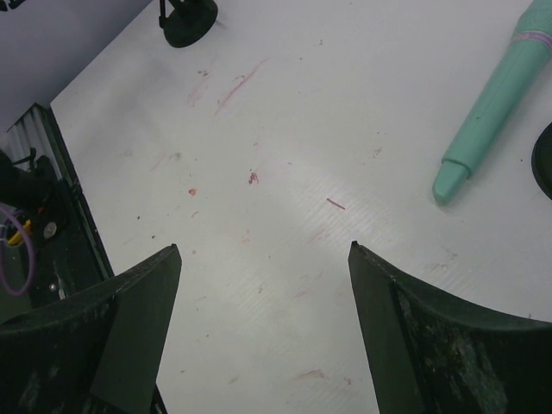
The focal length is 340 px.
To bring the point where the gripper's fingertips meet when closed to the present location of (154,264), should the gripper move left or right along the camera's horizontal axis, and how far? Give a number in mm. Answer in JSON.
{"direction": "left", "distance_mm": 37}

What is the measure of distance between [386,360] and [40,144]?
2.588ft

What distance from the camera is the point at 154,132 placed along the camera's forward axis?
54.1 centimetres

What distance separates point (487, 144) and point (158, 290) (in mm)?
305

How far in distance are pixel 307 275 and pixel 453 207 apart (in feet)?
0.510

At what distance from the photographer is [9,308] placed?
0.527 meters

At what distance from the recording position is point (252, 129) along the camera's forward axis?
1.495ft

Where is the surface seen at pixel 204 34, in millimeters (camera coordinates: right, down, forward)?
(-127, -301, 582)

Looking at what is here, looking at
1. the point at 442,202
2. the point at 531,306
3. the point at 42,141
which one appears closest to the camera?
the point at 531,306

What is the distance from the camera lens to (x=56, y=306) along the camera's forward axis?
84mm

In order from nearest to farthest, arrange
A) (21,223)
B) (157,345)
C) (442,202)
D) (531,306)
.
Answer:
(157,345) < (531,306) < (442,202) < (21,223)

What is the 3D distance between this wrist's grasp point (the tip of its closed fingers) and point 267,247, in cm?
23.4

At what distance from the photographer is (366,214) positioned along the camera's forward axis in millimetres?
349

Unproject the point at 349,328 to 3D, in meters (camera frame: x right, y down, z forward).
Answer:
(0.067, 0.111, 0.315)

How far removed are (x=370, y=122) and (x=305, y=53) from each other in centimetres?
15.7

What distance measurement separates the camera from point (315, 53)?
460 millimetres

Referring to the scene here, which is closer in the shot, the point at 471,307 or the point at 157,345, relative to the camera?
the point at 471,307

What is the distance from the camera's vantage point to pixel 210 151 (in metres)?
0.474

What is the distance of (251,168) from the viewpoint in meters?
0.432

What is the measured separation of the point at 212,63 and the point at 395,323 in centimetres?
54.3

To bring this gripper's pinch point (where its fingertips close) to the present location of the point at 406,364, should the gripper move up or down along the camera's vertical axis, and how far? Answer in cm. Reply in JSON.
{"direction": "down", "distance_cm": 2.0}

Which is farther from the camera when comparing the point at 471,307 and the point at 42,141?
the point at 42,141

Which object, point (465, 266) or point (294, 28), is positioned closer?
point (465, 266)

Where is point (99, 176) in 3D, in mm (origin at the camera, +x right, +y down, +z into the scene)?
(-297, -54, 559)

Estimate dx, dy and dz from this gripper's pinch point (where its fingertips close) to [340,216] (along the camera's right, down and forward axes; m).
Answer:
(0.072, -0.012, 0.211)

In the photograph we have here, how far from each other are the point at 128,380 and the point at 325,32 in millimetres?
485

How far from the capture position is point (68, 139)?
2.102 ft
